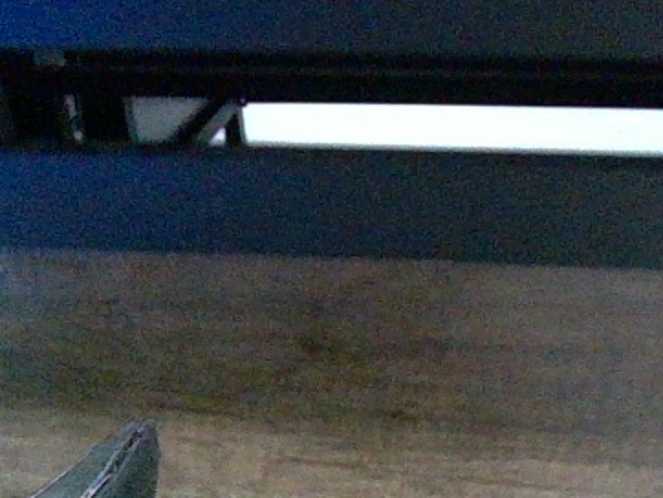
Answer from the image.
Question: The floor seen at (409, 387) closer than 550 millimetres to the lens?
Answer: yes

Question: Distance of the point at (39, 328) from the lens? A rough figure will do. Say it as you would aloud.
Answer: two hundred forty-five millimetres

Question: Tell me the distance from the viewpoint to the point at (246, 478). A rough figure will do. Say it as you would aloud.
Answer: two hundred fifty-seven millimetres

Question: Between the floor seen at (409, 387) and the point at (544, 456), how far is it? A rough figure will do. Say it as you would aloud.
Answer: fifty-one millimetres

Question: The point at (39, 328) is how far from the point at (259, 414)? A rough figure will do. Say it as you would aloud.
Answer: seventy-seven millimetres

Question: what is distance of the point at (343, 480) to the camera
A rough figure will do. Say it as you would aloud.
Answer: two hundred fifty millimetres

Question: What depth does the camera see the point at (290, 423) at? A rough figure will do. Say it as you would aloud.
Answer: two hundred forty-four millimetres

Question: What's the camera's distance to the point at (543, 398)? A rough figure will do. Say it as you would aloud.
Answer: two hundred twenty-two millimetres

